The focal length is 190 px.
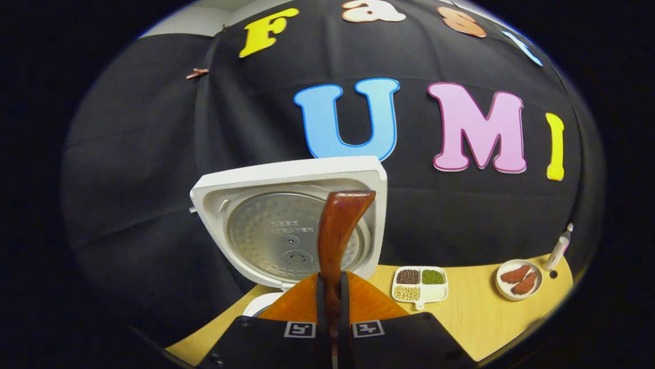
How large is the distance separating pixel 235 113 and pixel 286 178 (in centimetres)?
58.6

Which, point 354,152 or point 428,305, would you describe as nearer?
point 428,305

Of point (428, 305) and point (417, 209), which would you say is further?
point (417, 209)

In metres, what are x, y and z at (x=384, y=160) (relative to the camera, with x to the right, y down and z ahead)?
(0.172, -0.084, 0.535)

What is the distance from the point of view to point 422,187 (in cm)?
51.0

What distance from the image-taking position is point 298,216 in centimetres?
22.1

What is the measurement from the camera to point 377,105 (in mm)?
493

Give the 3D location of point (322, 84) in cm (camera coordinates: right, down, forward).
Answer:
(-1.6, -37.2, 51.7)

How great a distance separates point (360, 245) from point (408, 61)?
63.2 centimetres

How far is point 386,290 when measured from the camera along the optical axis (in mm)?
405

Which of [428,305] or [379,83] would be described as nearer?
[428,305]

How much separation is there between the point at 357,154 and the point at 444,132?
0.287 metres

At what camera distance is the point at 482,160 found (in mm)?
408

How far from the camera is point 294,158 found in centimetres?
59.9

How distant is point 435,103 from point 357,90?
9.69 inches

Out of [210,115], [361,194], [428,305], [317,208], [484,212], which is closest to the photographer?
[361,194]

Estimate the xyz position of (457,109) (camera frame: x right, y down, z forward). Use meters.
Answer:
(0.387, -0.260, 0.401)

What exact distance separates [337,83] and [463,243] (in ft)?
2.470

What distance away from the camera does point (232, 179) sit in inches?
7.64

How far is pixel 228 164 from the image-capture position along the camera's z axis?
0.636 meters

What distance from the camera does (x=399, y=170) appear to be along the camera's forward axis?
20.73 inches

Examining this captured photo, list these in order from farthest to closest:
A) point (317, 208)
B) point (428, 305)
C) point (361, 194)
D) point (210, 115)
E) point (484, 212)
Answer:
1. point (210, 115)
2. point (484, 212)
3. point (428, 305)
4. point (317, 208)
5. point (361, 194)

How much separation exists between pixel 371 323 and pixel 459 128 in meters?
0.579
